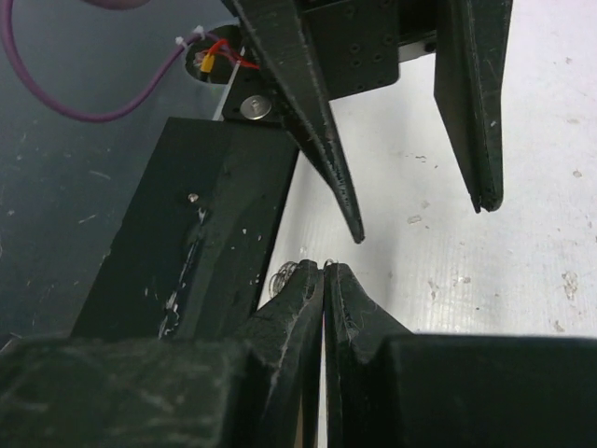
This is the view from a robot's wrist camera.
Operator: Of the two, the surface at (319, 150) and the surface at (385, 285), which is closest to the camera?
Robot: the surface at (319, 150)
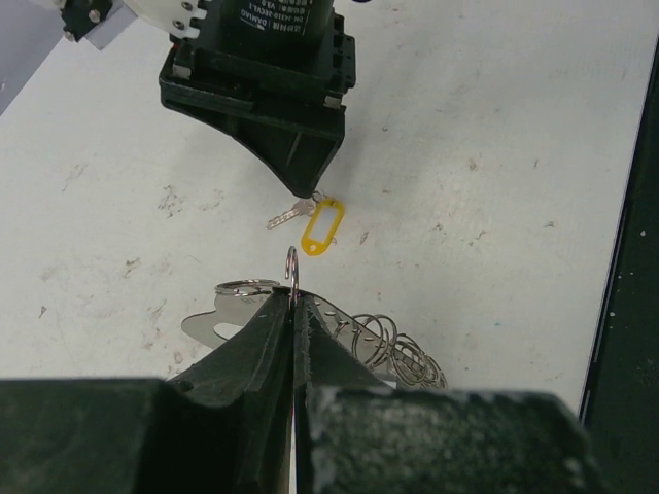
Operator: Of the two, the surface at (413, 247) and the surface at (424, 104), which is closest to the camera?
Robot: the surface at (413, 247)
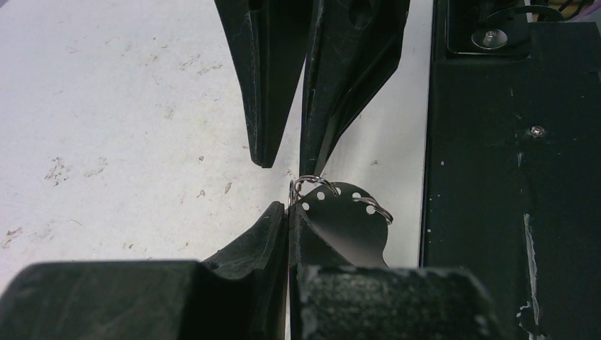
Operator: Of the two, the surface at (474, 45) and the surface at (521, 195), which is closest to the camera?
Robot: the surface at (521, 195)
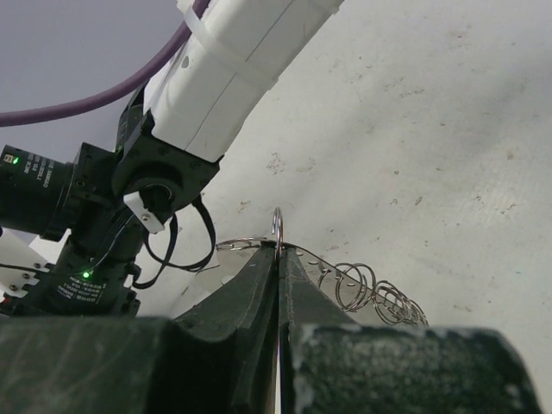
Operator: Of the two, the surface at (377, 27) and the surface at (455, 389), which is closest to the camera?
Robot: the surface at (455, 389)
